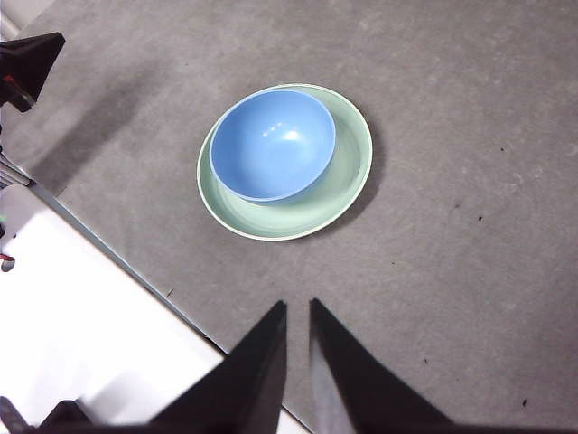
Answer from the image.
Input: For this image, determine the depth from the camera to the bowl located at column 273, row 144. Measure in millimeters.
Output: 469 mm.
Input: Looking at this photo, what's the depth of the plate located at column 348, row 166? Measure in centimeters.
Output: 44.8 cm.
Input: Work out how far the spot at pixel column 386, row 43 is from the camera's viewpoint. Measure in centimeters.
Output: 51.6 cm.
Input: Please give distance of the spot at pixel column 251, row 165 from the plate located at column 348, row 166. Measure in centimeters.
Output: 10.9 cm.
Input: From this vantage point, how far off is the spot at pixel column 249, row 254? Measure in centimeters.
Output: 44.1 cm.
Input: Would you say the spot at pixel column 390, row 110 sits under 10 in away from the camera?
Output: Nope.
